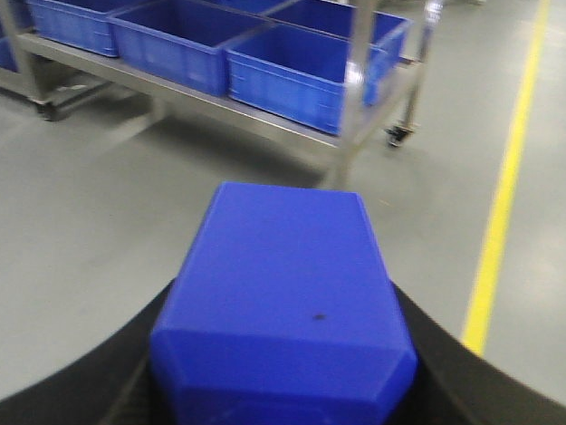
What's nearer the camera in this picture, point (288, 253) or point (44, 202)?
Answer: point (288, 253)
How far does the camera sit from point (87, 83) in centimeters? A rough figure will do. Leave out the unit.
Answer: 228
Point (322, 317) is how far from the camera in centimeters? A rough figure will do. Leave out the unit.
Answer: 9
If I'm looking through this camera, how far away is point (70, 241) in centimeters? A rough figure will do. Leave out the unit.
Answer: 149
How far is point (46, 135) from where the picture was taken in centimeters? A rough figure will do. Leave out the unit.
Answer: 192
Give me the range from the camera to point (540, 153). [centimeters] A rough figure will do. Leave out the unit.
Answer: 204
